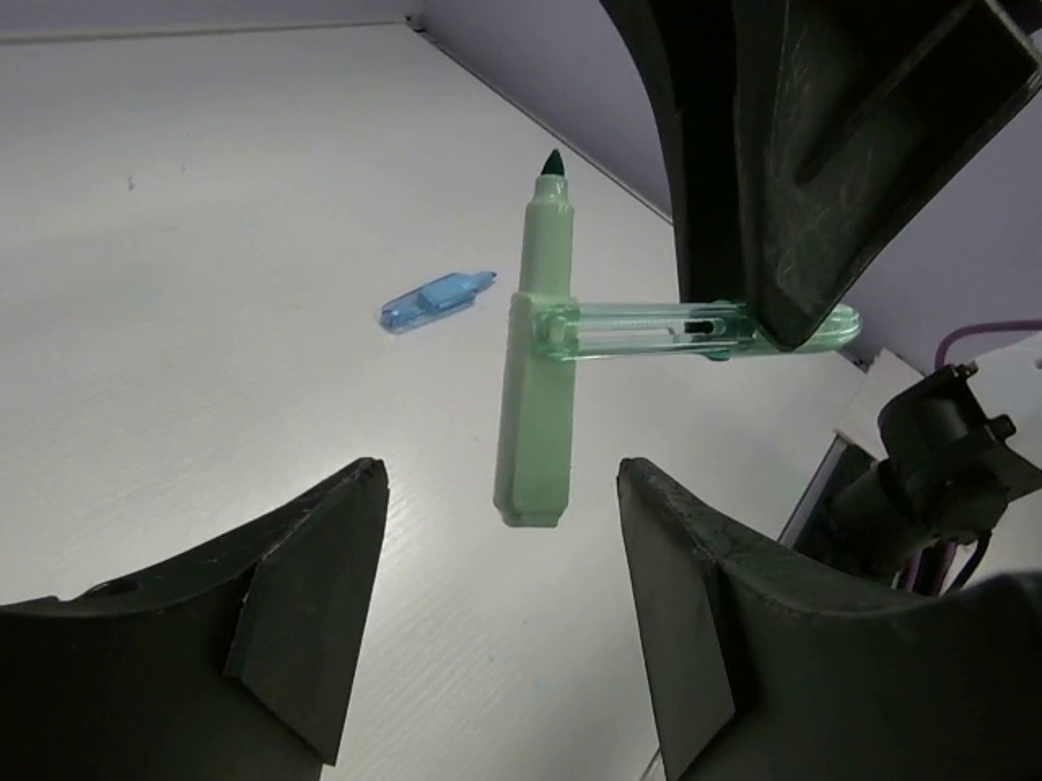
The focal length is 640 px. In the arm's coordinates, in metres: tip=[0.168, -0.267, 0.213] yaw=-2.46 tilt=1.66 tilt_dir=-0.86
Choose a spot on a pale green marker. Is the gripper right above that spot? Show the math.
Pale green marker: pixel (533, 464)
Where the gripper would land: (500, 469)
Error right in the image ≈ 0.001 m
Error up in the image ≈ -0.013 m
Image right, in the arm's axes = (cos(yaw), sin(yaw)) = (cos(-2.46), sin(-2.46)) = (-0.777, -0.630)
Image up, in the arm's axes = (-sin(yaw), cos(yaw)) = (0.630, -0.777)
Move = error right × image right + error up × image up = 0.001 × (-0.777, -0.630) + (-0.013) × (0.630, -0.777) = (-0.009, 0.009) m
Target = tip + move = (0.168, -0.267) + (-0.009, 0.009) = (0.159, -0.258) m
Distance to move = √((-0.009)² + 0.009²) = 0.013 m
Lined up (within 0.02 m)? 0.013 < 0.02, so yes
